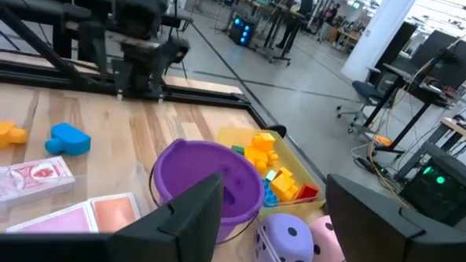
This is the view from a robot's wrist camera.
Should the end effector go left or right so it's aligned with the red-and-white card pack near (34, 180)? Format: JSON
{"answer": "left"}
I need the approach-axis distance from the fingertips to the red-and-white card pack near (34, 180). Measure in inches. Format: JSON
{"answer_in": 9.7}
